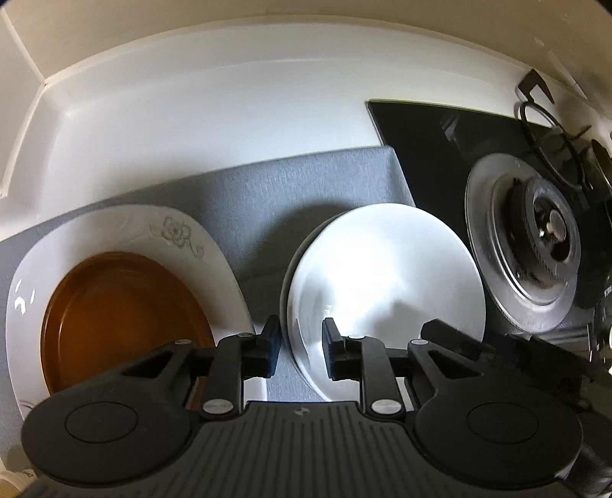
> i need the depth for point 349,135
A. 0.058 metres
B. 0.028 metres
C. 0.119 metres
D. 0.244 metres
D
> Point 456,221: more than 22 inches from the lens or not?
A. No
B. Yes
A
